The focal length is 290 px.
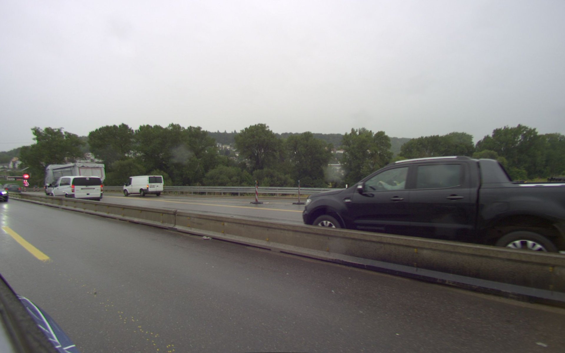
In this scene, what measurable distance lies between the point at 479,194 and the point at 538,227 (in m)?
0.78

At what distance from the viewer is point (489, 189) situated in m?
4.43

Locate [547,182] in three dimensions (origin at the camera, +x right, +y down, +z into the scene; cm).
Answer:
(362, 9, 394)

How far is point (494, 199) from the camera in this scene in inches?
166

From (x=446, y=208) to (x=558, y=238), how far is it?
4.42 ft

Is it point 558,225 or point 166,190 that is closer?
point 558,225

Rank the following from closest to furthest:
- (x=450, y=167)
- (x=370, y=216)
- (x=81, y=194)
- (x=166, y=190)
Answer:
(x=450, y=167), (x=370, y=216), (x=81, y=194), (x=166, y=190)

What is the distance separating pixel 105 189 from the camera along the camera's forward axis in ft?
63.1

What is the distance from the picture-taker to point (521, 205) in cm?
409

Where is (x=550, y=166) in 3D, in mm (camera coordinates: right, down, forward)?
(3741, -117, 4031)

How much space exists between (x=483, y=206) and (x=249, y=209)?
12516 millimetres

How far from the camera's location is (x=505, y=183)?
13.5ft

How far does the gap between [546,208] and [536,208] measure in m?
0.11

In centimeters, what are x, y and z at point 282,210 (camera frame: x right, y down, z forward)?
(22, 177, 1537)

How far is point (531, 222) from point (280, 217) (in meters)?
8.68

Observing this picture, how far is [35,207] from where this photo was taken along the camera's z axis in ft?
60.7

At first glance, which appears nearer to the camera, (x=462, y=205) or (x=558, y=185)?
(x=558, y=185)

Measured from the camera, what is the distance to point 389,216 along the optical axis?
5364mm

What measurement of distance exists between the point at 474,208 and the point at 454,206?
28 centimetres

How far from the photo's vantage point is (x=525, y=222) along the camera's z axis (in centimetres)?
405

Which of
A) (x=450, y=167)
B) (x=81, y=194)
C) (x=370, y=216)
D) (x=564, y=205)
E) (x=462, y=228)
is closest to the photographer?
(x=564, y=205)

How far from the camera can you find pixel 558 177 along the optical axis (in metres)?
3.98
